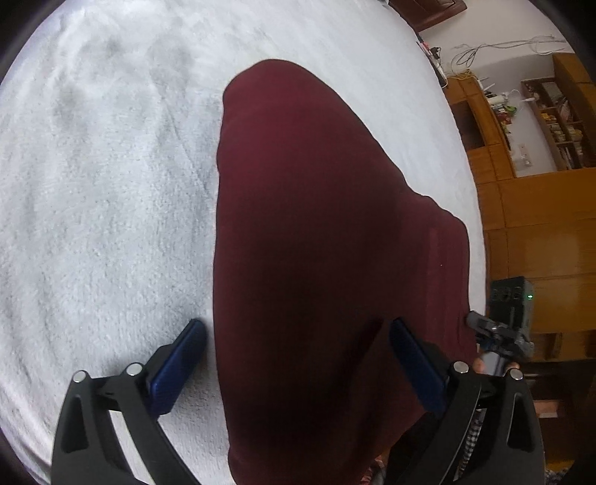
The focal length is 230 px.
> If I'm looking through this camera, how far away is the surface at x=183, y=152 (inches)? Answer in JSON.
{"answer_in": 4.3}
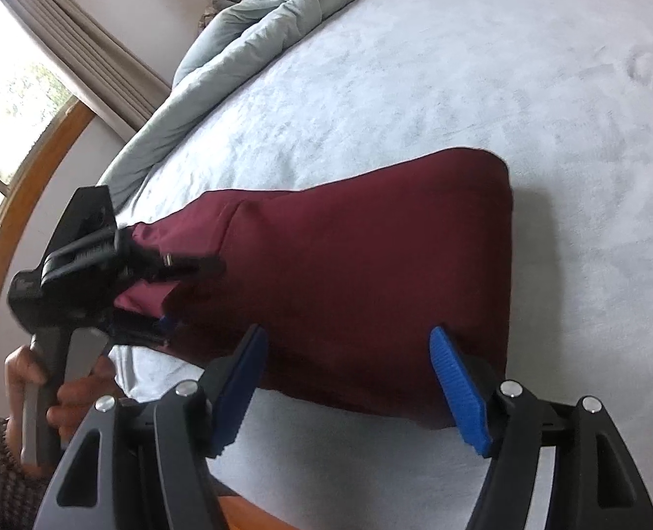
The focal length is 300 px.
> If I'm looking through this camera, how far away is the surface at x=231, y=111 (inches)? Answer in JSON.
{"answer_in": 25.2}
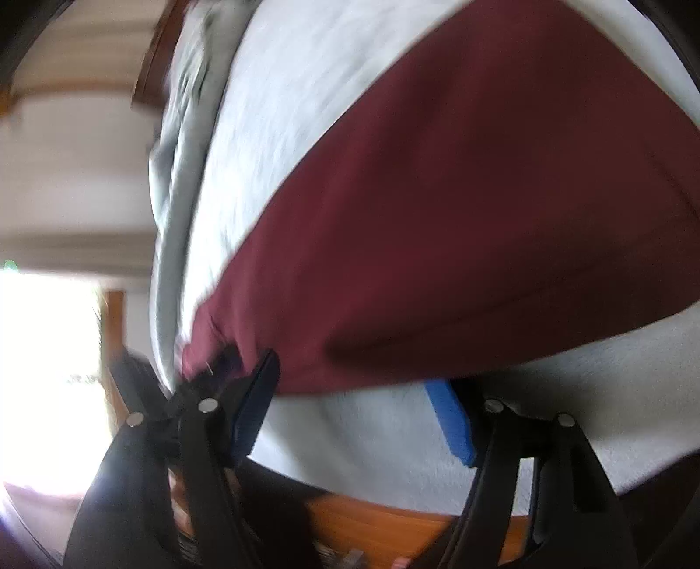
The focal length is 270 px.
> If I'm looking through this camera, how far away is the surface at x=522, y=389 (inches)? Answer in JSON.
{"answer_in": 3.4}
